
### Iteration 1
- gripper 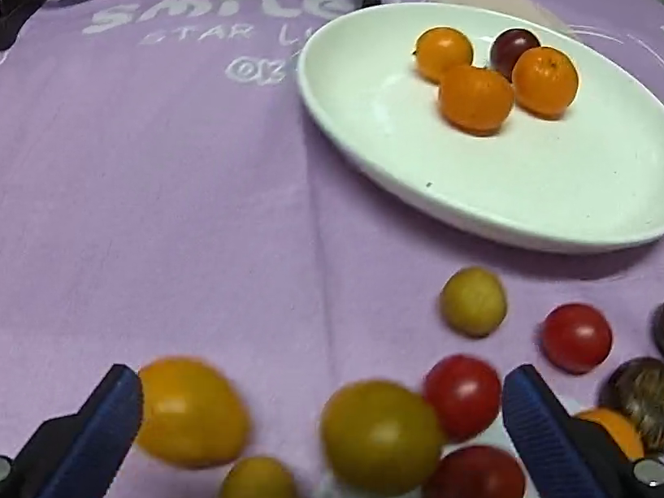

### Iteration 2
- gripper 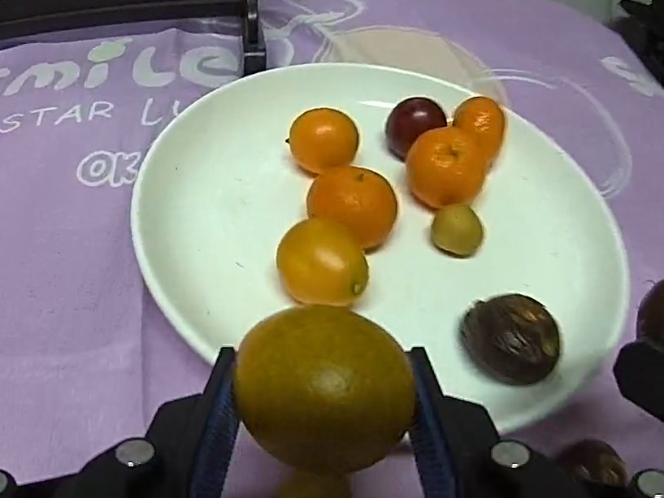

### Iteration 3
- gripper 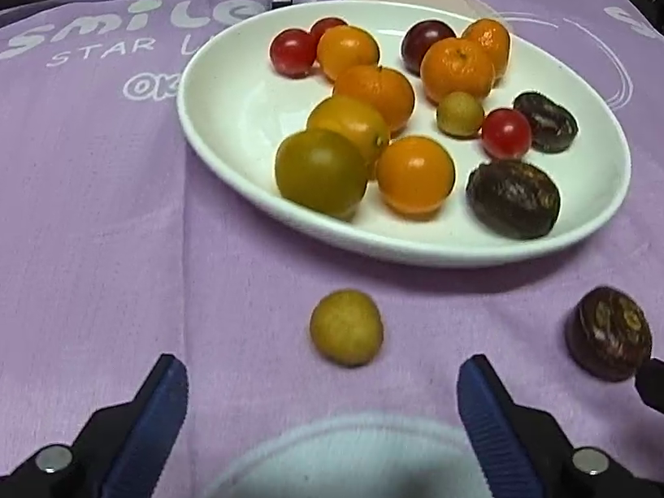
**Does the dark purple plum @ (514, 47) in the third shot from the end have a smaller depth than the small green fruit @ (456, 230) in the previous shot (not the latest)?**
no

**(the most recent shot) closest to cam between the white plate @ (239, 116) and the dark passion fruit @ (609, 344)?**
dark passion fruit

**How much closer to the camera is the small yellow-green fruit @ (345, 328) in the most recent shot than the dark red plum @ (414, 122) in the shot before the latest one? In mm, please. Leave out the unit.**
116

